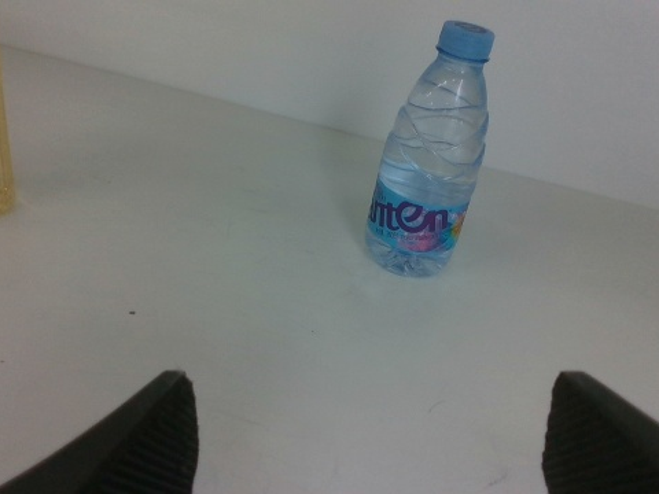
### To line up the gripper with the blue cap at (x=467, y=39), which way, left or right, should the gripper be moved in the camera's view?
Right.

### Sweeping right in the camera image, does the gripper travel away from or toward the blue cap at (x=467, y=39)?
Toward.

